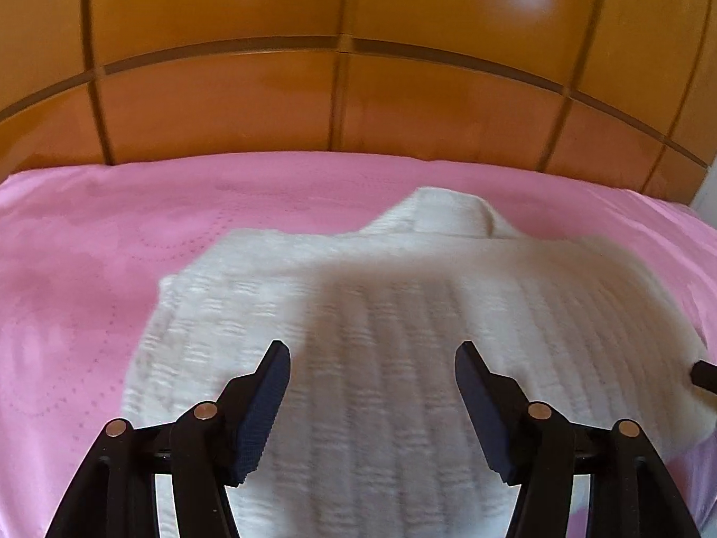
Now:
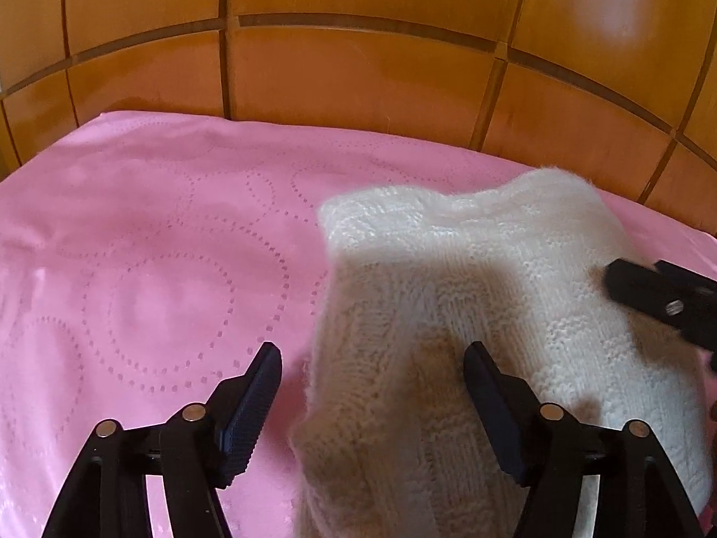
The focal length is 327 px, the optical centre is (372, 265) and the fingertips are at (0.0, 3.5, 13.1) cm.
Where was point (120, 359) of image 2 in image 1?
[15, 396]
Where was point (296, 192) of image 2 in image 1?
[137, 232]
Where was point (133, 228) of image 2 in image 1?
[25, 286]
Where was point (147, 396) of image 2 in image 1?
[32, 422]
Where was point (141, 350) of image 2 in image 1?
[27, 387]
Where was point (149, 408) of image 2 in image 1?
[33, 431]
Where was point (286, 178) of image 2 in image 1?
[138, 219]
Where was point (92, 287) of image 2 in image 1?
out of view
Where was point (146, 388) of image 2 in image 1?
[31, 416]
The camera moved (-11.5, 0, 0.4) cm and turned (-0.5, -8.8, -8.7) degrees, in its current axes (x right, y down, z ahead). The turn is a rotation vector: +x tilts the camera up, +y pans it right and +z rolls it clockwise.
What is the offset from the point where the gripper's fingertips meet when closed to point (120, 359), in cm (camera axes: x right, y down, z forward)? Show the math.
Match in image 1: (15, 396)
Lens distortion: too large to triangulate
Estimated depth: about 15.8 cm
Right of the camera: about -16.3 cm
Down from the camera: about 6.1 cm
From the fingertips = (right, down, depth) - fingertips = (-16.3, 6.1, 15.8) - (0.0, 3.5, 13.1) = (-16.3, 2.6, 2.7) cm
Is that point where the fingertips would close? no
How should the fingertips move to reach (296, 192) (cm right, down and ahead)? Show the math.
Match in image 1: (137, 232)
Lens distortion: too large to triangulate
Estimated depth: about 31.3 cm
Right of the camera: about -7.5 cm
Down from the camera: about -7.2 cm
From the fingertips = (right, down, depth) - fingertips = (-7.5, -7.2, 31.3) - (0.0, 3.5, 13.1) = (-7.5, -10.7, 18.2) cm
Is that point where the fingertips would close? no
